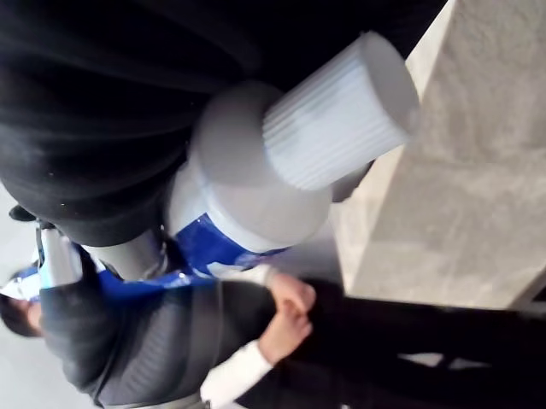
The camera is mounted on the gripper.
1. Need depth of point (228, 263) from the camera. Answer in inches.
3.7
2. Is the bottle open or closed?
The bottle is closed, with its cap on.
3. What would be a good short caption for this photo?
A white bottle up close, with a person in the background
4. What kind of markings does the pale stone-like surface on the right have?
Soft, mottled marble-like patches
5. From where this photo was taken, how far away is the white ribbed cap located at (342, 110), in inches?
2.4
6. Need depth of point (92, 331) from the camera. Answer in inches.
4.9
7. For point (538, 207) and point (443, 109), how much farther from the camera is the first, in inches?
1.3
